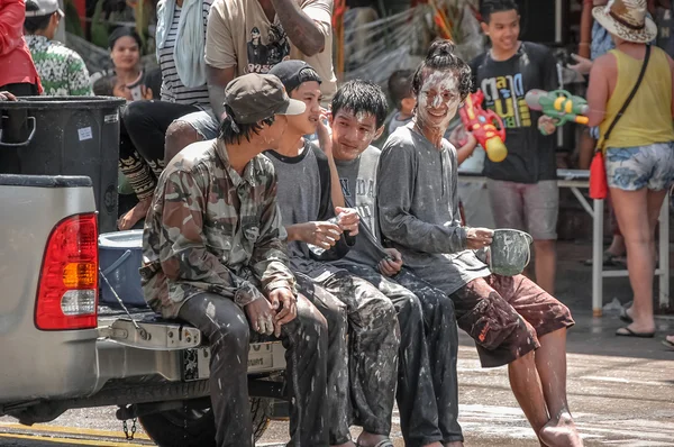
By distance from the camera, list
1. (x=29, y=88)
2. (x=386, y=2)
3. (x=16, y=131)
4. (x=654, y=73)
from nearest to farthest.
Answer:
(x=16, y=131)
(x=29, y=88)
(x=654, y=73)
(x=386, y=2)

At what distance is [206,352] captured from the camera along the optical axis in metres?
10.3

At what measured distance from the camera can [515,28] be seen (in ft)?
61.7

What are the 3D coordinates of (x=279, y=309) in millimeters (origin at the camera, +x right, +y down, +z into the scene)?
(-222, 330, 10463)

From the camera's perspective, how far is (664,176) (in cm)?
1823

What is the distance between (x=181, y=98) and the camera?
45.8 ft

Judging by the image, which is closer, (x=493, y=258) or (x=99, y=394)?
(x=99, y=394)

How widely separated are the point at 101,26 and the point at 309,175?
1398 cm

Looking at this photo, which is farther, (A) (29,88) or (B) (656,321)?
(B) (656,321)

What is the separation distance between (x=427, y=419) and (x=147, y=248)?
1.57 m

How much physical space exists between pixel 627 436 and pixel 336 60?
1053cm

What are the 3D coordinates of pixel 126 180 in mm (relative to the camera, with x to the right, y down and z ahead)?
(-1121, -230, 14501)

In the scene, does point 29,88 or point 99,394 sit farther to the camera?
point 29,88

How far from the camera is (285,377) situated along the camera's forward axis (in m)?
10.8

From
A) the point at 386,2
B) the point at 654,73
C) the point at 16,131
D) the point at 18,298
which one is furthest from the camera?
the point at 386,2

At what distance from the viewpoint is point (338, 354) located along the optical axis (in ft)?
35.7

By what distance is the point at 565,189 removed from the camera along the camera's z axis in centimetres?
2413

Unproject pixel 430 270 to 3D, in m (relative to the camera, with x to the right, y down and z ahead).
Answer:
(0.42, 0.21, 12.29)

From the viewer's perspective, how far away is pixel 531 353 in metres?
12.0

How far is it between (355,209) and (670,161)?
6.52m

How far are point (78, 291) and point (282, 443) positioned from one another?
3.78 metres

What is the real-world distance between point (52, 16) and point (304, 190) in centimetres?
503

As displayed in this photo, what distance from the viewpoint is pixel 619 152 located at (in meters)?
18.2
